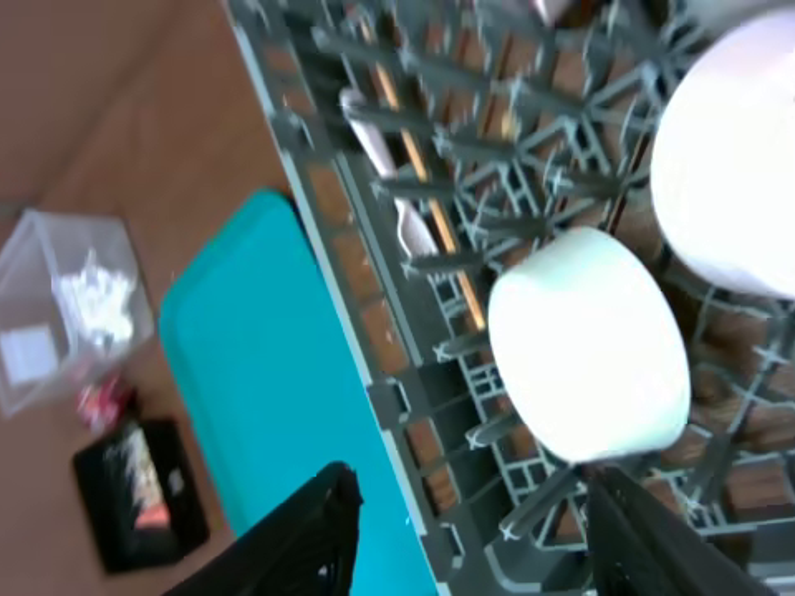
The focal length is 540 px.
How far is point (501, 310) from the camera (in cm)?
27.6
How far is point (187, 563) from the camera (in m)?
0.702
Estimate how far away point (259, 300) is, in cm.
55.0
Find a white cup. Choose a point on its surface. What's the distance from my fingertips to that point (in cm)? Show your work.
Where the fingertips would meet: at (470, 493), depth ~ 9.5 cm
White cup: at (587, 345), depth ~ 25.1 cm
Ahead = object depth - fingertip depth = 25.1 - 9.5 = 15.6 cm
Right of the fingertips ~ 5.4 cm
Down from the fingertips ~ -1.2 cm
Straight-line distance = sqrt(ahead**2 + right**2 + down**2) = sqrt(15.6**2 + 5.4**2 + (-1.2)**2) = 16.6 cm
